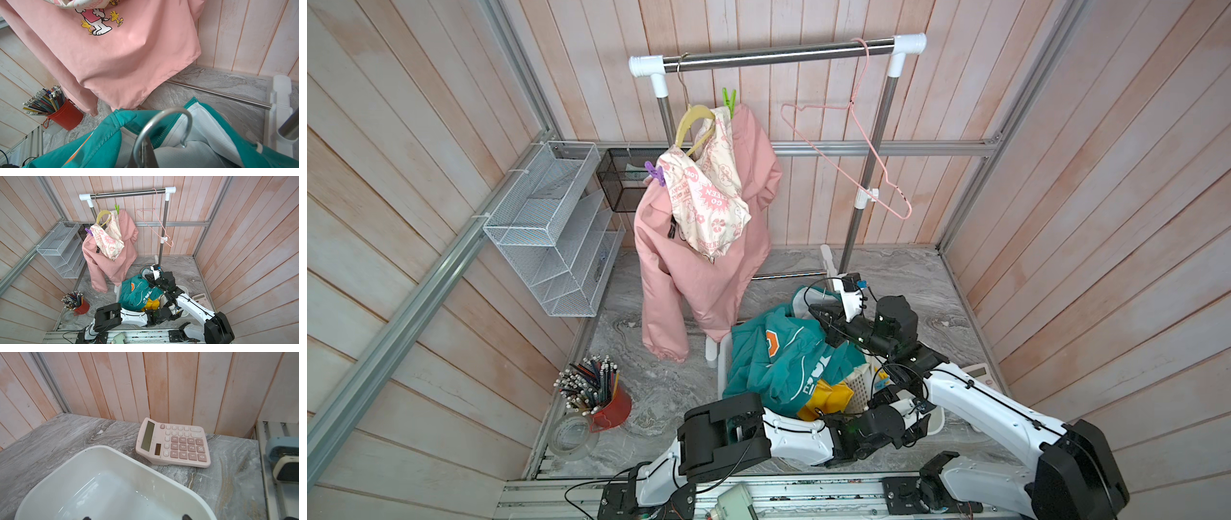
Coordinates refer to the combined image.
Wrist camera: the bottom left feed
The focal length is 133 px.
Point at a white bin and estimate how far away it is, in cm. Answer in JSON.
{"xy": [114, 456], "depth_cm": 23.6}
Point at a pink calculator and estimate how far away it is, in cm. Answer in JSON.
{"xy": [174, 443], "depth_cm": 28.2}
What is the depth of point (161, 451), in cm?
26.9
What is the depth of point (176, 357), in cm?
31.7
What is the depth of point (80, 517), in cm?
22.2
